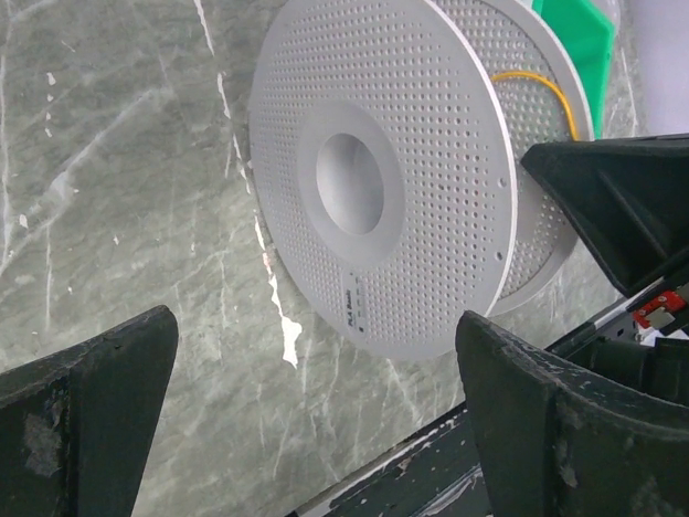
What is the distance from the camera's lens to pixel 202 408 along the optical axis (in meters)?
0.316

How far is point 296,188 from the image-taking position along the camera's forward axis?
294 millimetres

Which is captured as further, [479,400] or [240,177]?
[240,177]

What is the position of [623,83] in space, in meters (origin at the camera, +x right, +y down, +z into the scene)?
(0.363, -0.228, 0.624)

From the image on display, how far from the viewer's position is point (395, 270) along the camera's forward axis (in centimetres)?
24.2

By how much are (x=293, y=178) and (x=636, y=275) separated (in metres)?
0.189

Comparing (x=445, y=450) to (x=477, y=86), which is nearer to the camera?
(x=477, y=86)

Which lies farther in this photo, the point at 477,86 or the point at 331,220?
the point at 331,220

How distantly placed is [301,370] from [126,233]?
0.519ft

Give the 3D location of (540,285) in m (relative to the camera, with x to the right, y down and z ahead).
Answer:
(0.101, 0.014, 0.247)

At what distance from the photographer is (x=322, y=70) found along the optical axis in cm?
24.1

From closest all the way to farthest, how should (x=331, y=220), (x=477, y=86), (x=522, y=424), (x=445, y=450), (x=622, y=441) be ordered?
(x=622, y=441) < (x=522, y=424) < (x=477, y=86) < (x=331, y=220) < (x=445, y=450)

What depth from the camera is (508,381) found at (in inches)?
4.09

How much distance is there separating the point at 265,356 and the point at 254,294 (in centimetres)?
4.6

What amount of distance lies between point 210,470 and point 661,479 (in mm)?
315

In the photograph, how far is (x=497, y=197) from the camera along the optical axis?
7.21 inches

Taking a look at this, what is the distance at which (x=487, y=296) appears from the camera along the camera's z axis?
7.92 inches

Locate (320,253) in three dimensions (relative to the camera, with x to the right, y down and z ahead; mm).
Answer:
(-15, -3, 297)

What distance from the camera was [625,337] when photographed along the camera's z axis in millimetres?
608

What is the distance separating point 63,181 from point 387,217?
0.188 meters

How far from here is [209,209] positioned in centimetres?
31.9

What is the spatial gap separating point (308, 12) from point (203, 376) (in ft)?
0.754

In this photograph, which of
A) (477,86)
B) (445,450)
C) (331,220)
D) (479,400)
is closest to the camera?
(479,400)
